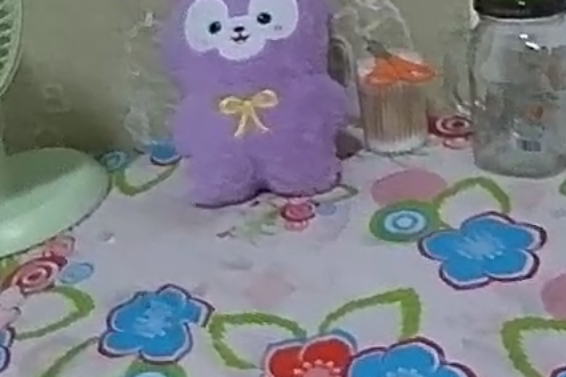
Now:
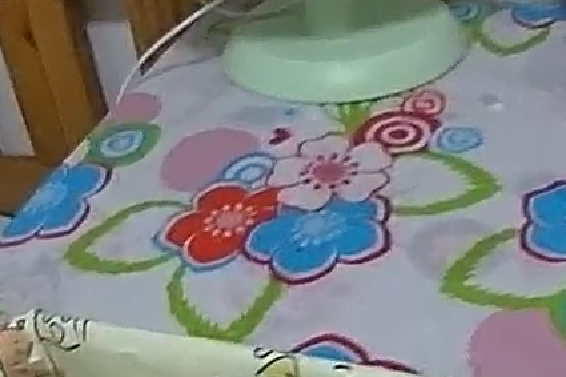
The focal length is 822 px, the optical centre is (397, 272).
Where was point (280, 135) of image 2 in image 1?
out of view
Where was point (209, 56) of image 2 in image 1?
out of view
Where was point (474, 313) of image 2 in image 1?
out of view
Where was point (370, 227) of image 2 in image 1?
out of view
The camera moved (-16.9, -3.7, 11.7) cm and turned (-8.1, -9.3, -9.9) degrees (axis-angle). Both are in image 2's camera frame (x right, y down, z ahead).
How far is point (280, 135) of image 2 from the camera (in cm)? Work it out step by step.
Same point in image 1: out of view, so can't triangulate
Depth: about 49.9 cm
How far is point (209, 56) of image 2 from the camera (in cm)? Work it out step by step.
Same point in image 1: out of view, so can't triangulate
Depth: about 59.5 cm
